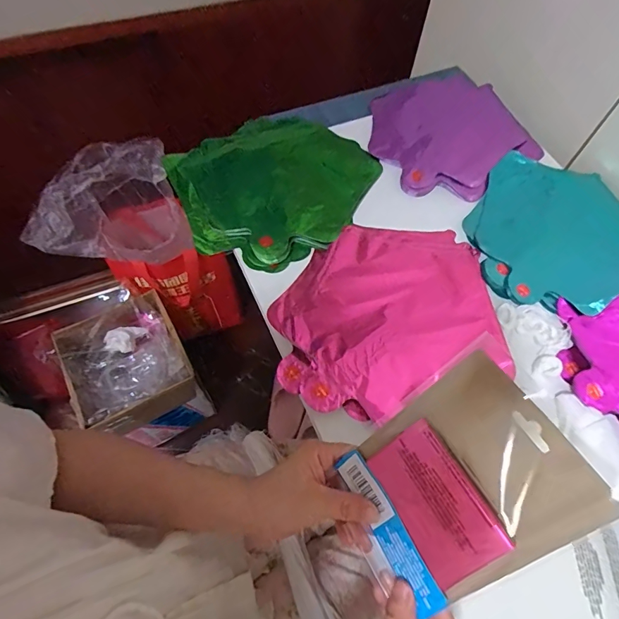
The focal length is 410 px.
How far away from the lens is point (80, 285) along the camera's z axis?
1.31 meters

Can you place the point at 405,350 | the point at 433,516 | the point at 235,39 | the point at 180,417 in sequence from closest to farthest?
the point at 433,516, the point at 405,350, the point at 235,39, the point at 180,417

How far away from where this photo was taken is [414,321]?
0.45 meters

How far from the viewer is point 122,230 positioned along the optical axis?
101.1 centimetres

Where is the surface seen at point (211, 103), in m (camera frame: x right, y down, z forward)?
(-0.230, -0.485, 0.954)

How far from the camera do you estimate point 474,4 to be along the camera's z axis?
33.27 inches

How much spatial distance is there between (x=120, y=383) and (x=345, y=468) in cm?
77.5

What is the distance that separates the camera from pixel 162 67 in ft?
2.73

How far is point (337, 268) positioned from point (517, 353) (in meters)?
0.22

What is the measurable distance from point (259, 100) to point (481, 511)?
3.275ft

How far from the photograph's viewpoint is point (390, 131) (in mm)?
612

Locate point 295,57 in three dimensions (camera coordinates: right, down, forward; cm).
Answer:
(-3.3, -57.0, 91.7)

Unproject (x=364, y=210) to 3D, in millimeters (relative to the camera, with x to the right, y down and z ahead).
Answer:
(73, -130, 532)

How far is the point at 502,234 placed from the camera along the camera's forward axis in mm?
525

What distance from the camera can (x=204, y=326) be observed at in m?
1.18

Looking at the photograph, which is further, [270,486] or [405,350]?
[405,350]

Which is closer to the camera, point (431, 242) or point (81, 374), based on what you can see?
point (431, 242)

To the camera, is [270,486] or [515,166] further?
[515,166]

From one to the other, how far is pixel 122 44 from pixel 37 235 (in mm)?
417

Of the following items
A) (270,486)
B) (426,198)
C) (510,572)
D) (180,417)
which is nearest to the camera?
(510,572)

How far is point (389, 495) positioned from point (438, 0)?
1008 millimetres

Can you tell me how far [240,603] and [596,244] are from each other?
60.1cm

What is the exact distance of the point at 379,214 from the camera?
0.53 metres
